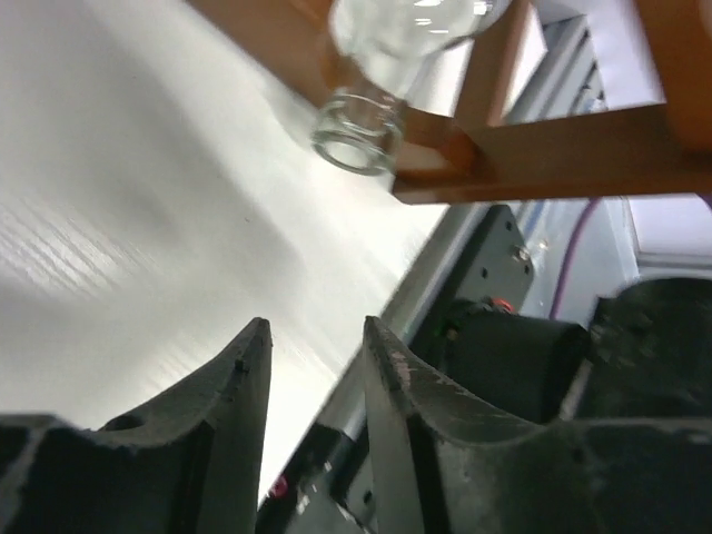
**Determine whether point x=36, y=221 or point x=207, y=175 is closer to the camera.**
point x=36, y=221

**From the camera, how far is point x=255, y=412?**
11.2 cm

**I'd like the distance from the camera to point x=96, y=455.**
4.0 cm

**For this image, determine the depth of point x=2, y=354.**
12.1 cm

